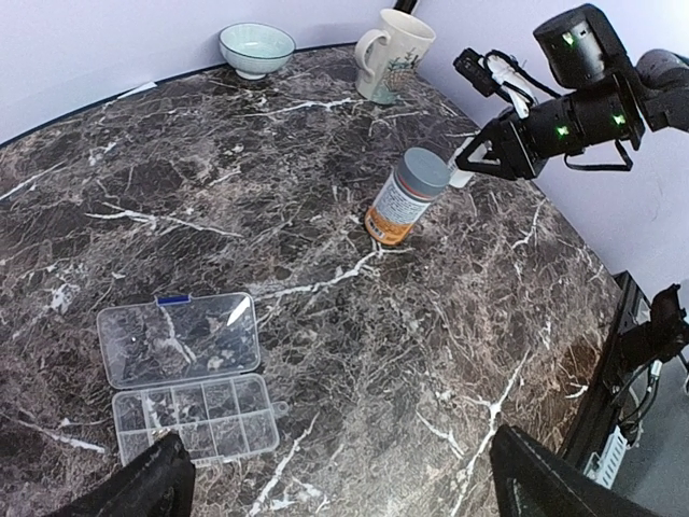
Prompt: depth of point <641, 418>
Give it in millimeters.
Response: 407

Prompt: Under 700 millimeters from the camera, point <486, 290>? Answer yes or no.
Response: Yes

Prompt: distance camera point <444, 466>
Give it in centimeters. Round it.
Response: 31

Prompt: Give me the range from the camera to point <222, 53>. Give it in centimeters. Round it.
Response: 45

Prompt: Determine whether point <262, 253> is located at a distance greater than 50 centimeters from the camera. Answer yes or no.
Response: No

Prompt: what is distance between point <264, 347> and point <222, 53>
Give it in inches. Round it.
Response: 16

